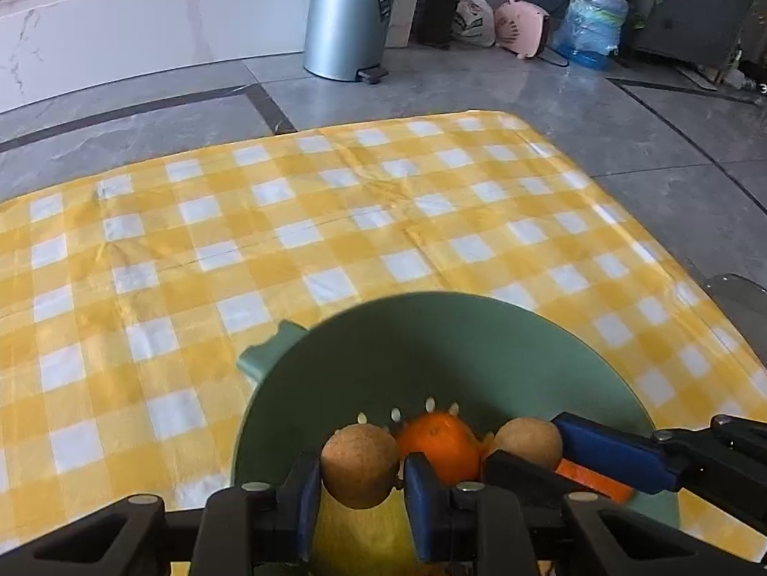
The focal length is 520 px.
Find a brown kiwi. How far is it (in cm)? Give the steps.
Pixel: (358, 466)
Edges: (349, 508), (368, 423)
Size in the image = sqrt((368 - 349)^2 + (508 - 423)^2) = 87 px
Real size: about 2.5 cm
Depth = focal length * real size / size in the image = 520 * 2.5 / 87 = 14.9 cm
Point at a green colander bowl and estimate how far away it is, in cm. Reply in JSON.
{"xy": [477, 336], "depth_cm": 27.1}
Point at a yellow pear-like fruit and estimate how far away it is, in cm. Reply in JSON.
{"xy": [365, 545], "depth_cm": 19.7}
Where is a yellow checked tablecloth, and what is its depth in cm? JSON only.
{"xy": [86, 295], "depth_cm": 32.0}
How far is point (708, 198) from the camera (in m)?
1.457
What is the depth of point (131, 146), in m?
1.109
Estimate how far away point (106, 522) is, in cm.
8.5
